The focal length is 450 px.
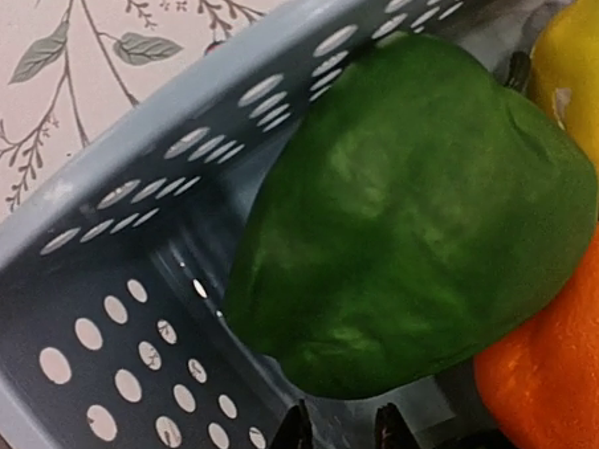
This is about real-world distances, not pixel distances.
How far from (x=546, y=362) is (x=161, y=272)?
11.0 cm

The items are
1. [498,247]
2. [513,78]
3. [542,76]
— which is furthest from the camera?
[513,78]

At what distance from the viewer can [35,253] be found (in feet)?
0.223

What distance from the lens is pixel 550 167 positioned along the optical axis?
75mm

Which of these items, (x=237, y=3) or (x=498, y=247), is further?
(x=237, y=3)

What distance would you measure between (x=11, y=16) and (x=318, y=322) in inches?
5.98

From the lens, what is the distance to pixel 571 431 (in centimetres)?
8.6

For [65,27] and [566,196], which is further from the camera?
[65,27]

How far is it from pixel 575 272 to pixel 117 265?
11.4 cm

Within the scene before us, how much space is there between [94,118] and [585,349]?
15.6 centimetres

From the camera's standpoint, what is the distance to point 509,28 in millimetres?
134

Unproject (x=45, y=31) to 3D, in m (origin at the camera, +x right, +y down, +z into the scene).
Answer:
(-0.092, -0.066, 0.133)

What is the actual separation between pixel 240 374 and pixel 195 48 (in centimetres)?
10.6

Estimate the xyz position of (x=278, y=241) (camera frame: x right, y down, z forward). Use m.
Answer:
(-0.004, 0.003, 0.085)

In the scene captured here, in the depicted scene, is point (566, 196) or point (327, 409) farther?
point (327, 409)

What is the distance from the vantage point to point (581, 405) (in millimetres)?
85

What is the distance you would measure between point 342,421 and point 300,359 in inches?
2.84

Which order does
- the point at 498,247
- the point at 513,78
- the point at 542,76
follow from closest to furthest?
1. the point at 498,247
2. the point at 542,76
3. the point at 513,78

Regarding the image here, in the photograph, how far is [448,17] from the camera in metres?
0.115

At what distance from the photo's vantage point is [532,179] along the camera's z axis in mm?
74

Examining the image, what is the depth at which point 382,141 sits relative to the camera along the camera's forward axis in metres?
0.075

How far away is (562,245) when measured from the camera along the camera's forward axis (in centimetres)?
7.9

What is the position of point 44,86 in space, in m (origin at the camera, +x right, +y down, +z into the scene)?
(-0.090, -0.046, 0.136)
